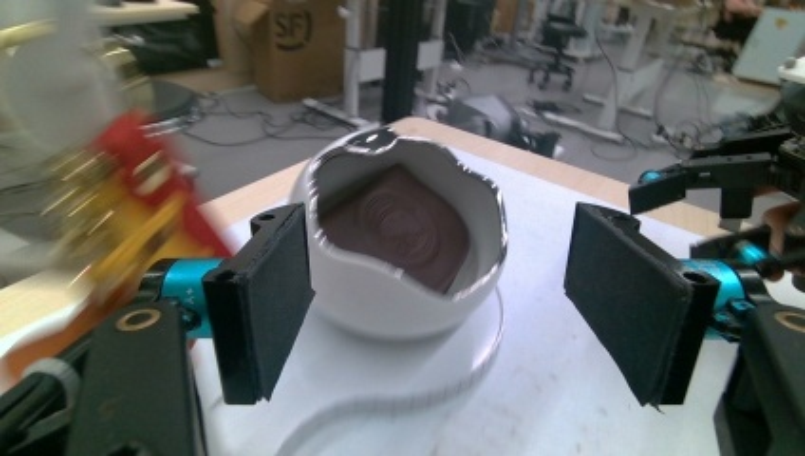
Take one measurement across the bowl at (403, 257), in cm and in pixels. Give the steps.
Physical size ≈ 12.6 cm
Edges: (381, 130), (426, 334)
Size in the image = √((426 - 381)² + (334 - 130)²) = 209 px
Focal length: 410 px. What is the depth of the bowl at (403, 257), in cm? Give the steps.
Depth = focal length · physical size / size in the image = 410 · 12.6 / 209 = 24.7 cm
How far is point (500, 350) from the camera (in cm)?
27.3
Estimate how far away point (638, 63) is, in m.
2.341
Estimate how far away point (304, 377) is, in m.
0.225
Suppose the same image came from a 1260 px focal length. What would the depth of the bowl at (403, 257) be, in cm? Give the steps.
Depth = focal length · physical size / size in the image = 1260 · 12.6 / 209 = 76.0 cm
